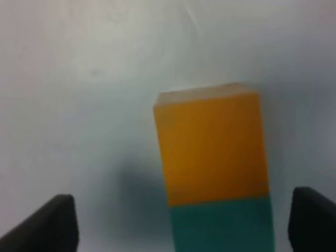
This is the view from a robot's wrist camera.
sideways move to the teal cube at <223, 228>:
right by 1.6 cm
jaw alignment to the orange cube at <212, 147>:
right by 1.1 cm and up by 2.6 cm
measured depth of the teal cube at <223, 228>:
11.4 cm
